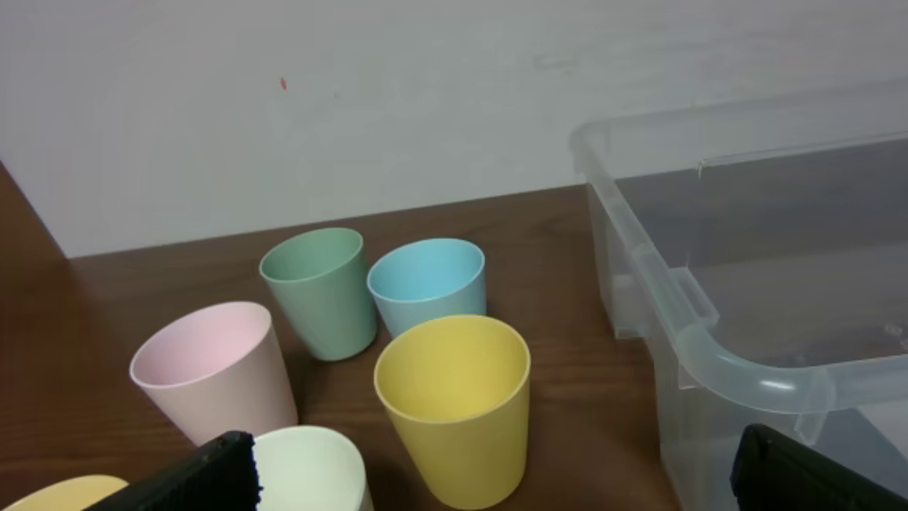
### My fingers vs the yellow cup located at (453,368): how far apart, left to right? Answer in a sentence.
Measured left/right from the fingertips, the yellow cup located at (453,368) sits 1.8 centimetres to the left.

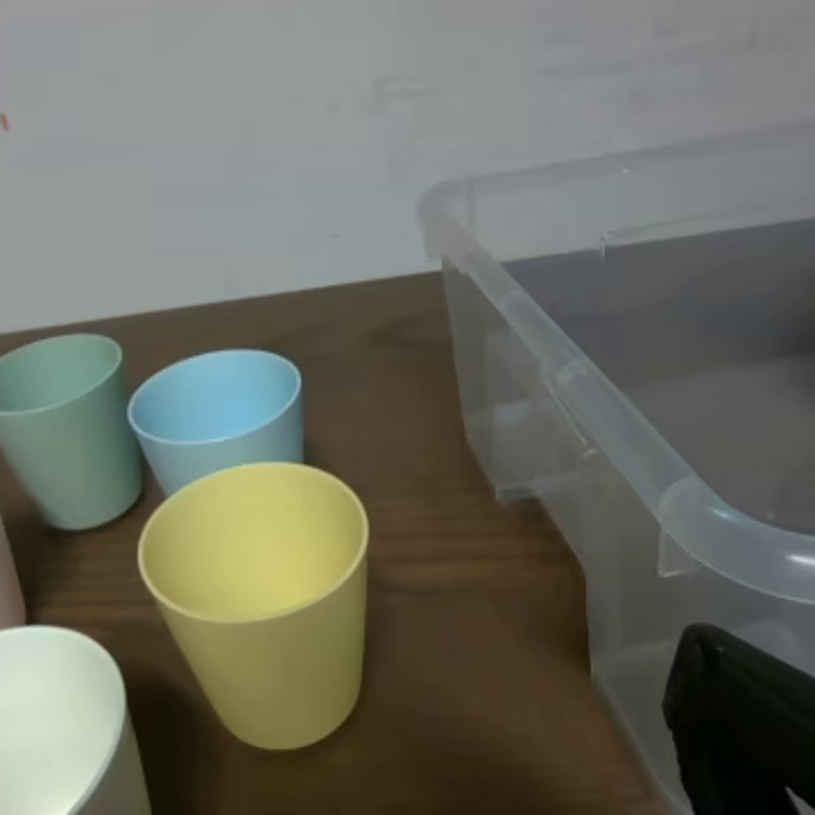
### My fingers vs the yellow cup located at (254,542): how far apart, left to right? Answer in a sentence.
Measured left/right from the fingertips, the yellow cup located at (254,542) sits 1.8 centimetres to the left.

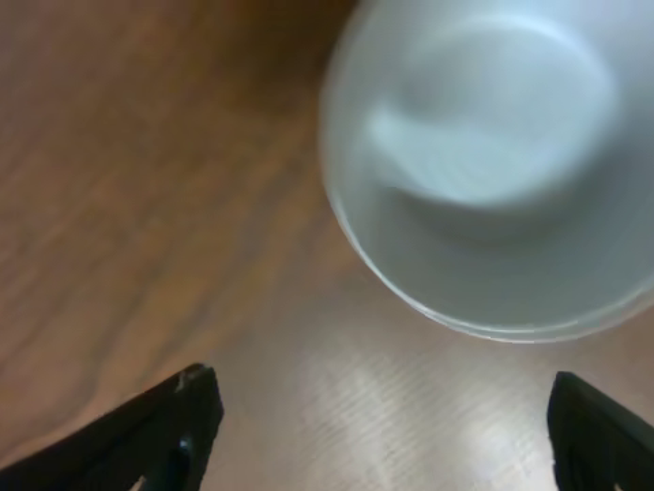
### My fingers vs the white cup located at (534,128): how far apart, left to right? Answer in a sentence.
Measured left/right from the fingertips, the white cup located at (534,128) sits 6.0 centimetres to the right.

